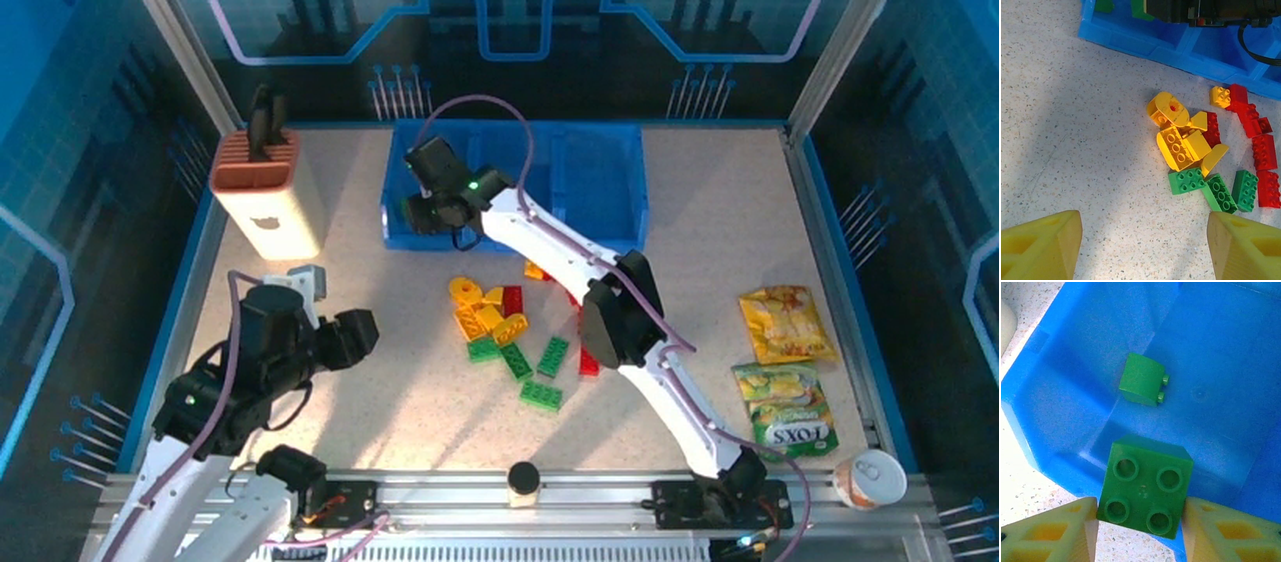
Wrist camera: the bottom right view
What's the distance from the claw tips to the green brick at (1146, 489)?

13 millimetres

